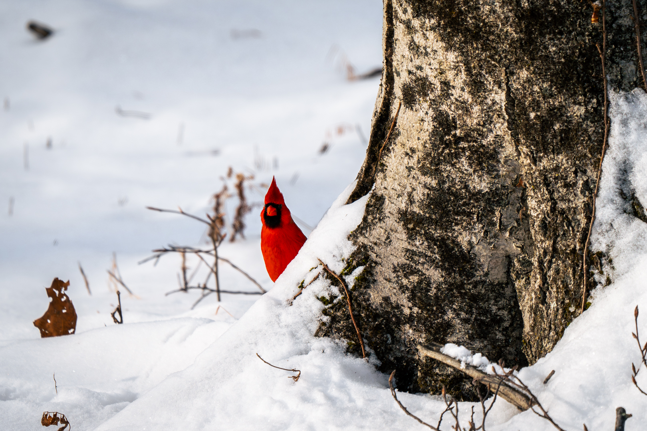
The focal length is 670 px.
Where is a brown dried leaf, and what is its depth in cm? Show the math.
Location: (57, 313)
Endpoints: (54, 336), (62, 280)
Span in pixels = √((62 − 54)² + (336 − 280)²) = 57 px
Real span ≈ 6.5 cm
Distance from the camera = focal length × real span ÷ span in pixels = 670 × 6.5 ÷ 57 = 76.4 cm
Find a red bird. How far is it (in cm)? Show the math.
Location: (279, 233)
Endpoints: (272, 178), (280, 274)
Span in pixels = √((280 − 272)² + (274 − 178)²) = 96 px
Real span ≈ 11.5 cm
Distance from the camera = focal length × real span ÷ span in pixels = 670 × 11.5 ÷ 96 = 80.3 cm
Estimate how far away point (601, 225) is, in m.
0.482
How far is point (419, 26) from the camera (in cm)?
51.8
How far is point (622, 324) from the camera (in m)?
0.462
